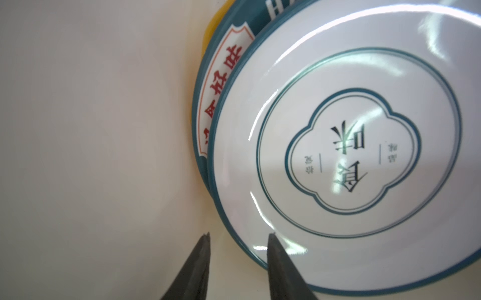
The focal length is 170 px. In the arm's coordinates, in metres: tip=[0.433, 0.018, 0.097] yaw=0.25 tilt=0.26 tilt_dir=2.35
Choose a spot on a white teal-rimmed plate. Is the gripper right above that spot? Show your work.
White teal-rimmed plate: at (351, 145)
Spot straight below the gripper: (244, 209)
Error right in the picture ≈ 0.073 m
Error up in the picture ≈ 0.044 m
Picture right, in the arm's axes = (cos(yaw), sin(yaw)) = (cos(0.25), sin(0.25)) = (0.969, 0.247)
Picture up, in the arm's axes = (-sin(yaw), cos(yaw)) = (-0.247, 0.969)
Move = error right · picture right + error up · picture up = 0.073 · (0.969, 0.247) + 0.044 · (-0.247, 0.969) = (0.060, 0.061) m
New position = tip + move = (0.433, 0.018) + (0.060, 0.061) = (0.493, 0.079) m
Length of the move = √(0.060² + 0.061²) = 0.086 m
Lined up (within 0.02 m)? 0.086 ≥ 0.02, so no
